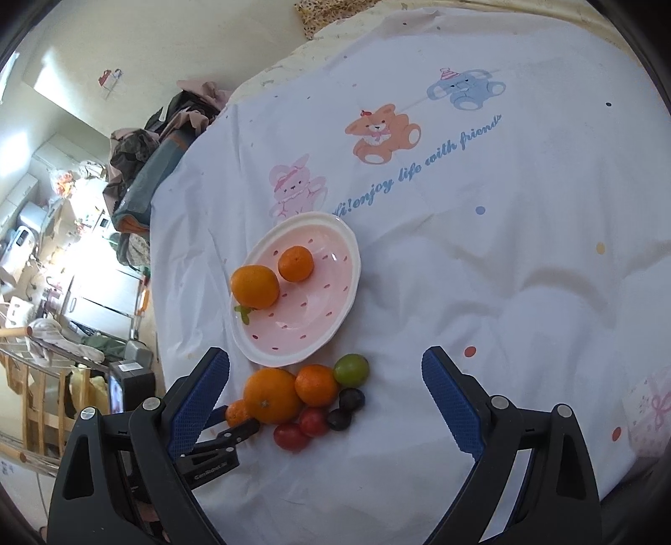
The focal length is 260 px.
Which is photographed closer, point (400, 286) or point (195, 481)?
point (195, 481)

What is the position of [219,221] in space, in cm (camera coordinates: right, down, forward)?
(-21.1, -11.4, 47.6)

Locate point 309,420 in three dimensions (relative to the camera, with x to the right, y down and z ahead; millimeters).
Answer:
(-15, 134, 218)

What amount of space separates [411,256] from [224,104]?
4.340 ft

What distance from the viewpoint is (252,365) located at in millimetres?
298

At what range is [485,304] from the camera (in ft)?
0.614

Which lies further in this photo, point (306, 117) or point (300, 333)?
point (306, 117)

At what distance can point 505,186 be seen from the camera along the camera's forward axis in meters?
0.201

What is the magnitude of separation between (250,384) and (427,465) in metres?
0.183

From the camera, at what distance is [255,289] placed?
301 millimetres

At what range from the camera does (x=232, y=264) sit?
0.406 meters

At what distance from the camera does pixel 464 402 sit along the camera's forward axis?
70mm

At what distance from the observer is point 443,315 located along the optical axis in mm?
205

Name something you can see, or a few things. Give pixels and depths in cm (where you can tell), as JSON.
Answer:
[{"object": "gripped mandarin", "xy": [237, 413], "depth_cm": 25.0}, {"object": "cloth", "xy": [503, 252], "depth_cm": 18.9}, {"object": "plate", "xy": [336, 319]}]

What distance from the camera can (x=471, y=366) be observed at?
0.565 feet

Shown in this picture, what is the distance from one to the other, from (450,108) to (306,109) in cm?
33.3

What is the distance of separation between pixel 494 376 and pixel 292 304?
238mm

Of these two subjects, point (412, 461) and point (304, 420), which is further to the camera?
point (304, 420)
